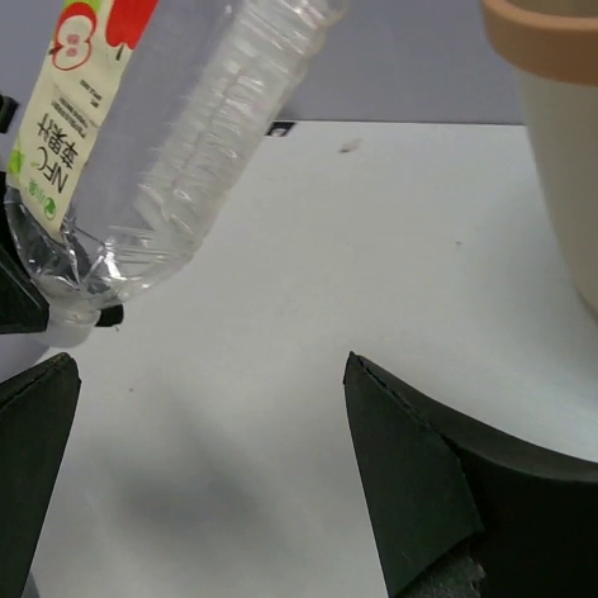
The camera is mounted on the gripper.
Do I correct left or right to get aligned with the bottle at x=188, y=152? I'd say left.
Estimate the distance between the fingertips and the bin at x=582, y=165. The bin at x=582, y=165 is 23 cm away.
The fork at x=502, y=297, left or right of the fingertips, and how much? I don't see any fork in this image.
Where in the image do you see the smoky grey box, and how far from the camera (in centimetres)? There isn't a smoky grey box in this view.
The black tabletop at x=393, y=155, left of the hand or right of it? I don't see a black tabletop.
